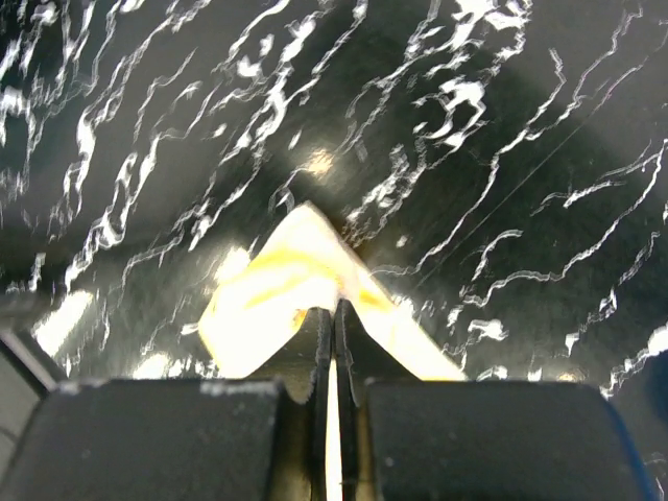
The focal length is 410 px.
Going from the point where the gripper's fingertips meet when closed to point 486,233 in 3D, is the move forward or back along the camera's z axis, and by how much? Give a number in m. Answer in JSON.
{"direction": "forward", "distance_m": 0.111}

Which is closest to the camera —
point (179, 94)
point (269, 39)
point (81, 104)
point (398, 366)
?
point (398, 366)

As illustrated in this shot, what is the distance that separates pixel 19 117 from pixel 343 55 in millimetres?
285

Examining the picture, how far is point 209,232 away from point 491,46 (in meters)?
0.23

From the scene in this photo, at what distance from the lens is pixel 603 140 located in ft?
0.78

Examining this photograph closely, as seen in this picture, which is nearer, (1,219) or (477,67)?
(477,67)

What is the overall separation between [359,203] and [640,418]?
0.22 metres

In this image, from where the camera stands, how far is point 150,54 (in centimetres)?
30.6

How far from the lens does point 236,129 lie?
29.5 cm

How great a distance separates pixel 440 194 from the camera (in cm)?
26.5

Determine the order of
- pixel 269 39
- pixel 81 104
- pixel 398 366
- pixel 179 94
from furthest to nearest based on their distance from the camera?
pixel 81 104 > pixel 179 94 > pixel 269 39 > pixel 398 366

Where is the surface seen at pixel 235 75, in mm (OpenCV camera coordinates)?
(-74, -128, 291)

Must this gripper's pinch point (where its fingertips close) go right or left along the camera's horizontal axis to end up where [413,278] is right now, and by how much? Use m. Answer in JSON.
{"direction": "right", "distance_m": 0.053}

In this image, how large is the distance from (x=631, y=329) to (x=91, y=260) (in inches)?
15.71

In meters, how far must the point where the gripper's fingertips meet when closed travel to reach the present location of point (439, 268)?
0.14

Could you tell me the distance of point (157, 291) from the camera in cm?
32.7

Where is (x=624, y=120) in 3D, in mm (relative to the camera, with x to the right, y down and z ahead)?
(167, -78, 235)

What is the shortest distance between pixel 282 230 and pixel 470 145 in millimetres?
136

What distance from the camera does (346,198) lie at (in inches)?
11.05

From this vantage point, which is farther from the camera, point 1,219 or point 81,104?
point 1,219

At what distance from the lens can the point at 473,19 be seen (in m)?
0.25

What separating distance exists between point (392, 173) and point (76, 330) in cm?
30.1

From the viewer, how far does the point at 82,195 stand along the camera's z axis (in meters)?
0.34

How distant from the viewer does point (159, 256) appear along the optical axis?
323mm

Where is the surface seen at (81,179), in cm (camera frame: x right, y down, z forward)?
(-21.1, -6.3, 33.4)

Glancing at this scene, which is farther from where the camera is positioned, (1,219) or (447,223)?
(1,219)

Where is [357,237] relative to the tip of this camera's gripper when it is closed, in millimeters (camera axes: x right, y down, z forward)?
(15, -31, 132)
